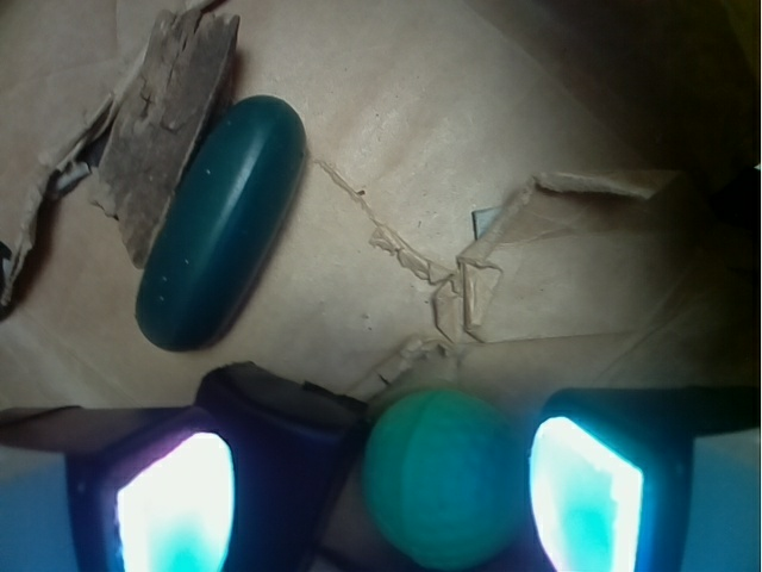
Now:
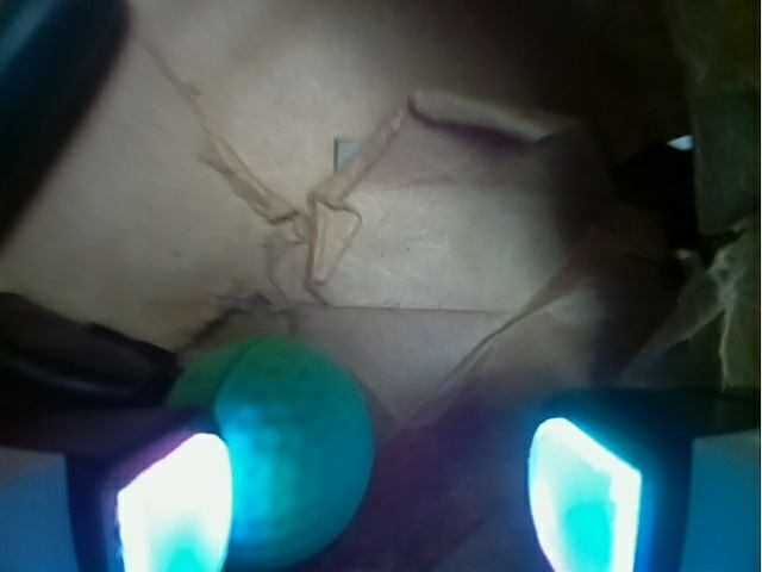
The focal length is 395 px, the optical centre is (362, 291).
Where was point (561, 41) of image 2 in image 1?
[647, 96]
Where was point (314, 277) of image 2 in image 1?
[472, 322]
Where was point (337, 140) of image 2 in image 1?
[473, 211]
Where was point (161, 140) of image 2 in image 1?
[342, 233]
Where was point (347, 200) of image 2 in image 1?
[488, 259]
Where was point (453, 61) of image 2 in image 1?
[558, 130]
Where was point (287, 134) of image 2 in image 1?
[434, 213]
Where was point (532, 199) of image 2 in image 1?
[643, 235]
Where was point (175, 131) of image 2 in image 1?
[352, 225]
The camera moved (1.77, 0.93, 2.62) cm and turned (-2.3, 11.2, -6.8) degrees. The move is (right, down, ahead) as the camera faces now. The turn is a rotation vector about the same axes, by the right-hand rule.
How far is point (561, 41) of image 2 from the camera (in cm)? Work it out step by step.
Same point in image 1: (647, 96)
Lens distortion: too large to triangulate
Depth: about 8.9 cm
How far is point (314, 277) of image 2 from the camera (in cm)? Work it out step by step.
Same point in image 1: (472, 322)
Lens distortion: small
With the camera's turn undone = (472, 322) rotated by (2.3, -11.2, 6.8) degrees = (389, 313)
Parallax in x = 389 - 314 = 75 px
Pixels from centre = 389 - 362 = 27 px
Depth = (focal length * move right - pixels from centre * move ahead) / parallax = (395 * 1.77 - 27 * 2.62) / 75 = (699.15 - 70.74) / 75 = 628.41 / 75 = 8.4 cm
